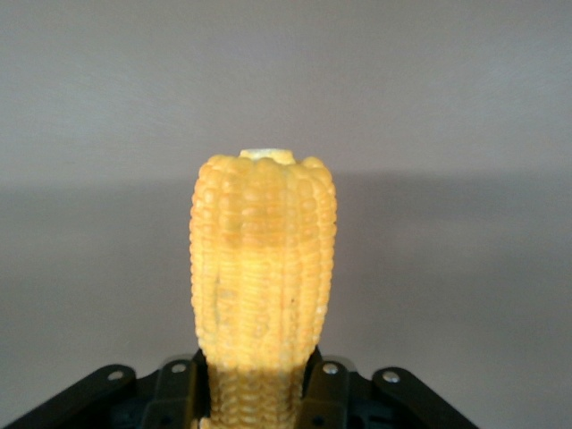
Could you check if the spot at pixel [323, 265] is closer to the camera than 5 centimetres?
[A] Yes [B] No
[B] No

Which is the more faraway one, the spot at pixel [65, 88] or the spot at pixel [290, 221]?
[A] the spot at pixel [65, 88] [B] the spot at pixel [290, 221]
[A] the spot at pixel [65, 88]

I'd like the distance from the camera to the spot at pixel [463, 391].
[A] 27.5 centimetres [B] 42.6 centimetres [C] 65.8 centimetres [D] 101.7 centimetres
[A] 27.5 centimetres

